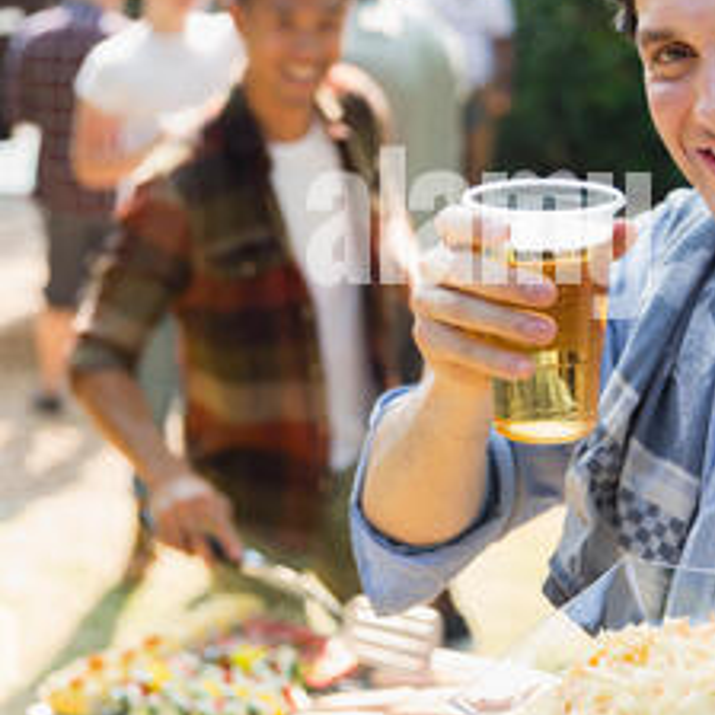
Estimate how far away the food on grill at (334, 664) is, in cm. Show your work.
Opposite edges: (304, 683), (355, 654)
Real span ≈ 11.5 cm
Span in the image = √((355 - 304)² + (683 - 654)²) = 59 px
Focal length ≈ 1500 px
Depth = focal length · real span / span in the image = 1500 · 11.5 / 59 = 292.4 cm
